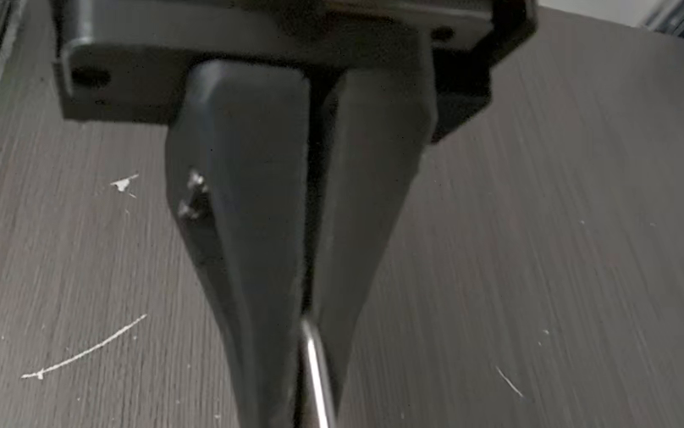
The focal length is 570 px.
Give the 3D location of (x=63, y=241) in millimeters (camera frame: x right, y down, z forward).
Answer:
(-178, 16, 339)

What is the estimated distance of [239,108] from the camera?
0.105 meters

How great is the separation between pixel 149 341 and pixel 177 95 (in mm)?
242

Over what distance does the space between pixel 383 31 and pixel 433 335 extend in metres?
0.310

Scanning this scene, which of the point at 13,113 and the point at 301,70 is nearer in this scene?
the point at 301,70

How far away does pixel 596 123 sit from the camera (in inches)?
24.42

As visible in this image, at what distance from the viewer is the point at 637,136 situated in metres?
0.628

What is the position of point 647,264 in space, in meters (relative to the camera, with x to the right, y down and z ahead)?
(0.243, 0.044, 0.525)

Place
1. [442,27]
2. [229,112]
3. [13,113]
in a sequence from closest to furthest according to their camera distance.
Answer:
[229,112], [442,27], [13,113]

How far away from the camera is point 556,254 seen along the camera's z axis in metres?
0.494

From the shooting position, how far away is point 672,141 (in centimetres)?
64.5

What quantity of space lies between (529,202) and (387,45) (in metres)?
0.424

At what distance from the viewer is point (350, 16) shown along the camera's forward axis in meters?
0.119

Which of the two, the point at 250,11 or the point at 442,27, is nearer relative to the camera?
the point at 250,11

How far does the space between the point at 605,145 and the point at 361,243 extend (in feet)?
1.779

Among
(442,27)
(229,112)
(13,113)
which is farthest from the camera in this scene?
(13,113)

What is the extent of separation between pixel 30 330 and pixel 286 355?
0.834 ft

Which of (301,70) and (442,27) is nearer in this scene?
(301,70)

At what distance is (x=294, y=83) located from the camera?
109mm

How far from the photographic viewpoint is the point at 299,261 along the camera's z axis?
112mm

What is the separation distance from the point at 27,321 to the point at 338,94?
271 millimetres

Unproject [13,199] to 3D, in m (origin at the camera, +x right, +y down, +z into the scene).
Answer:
(-0.214, -0.010, 0.342)

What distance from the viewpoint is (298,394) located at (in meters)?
0.117
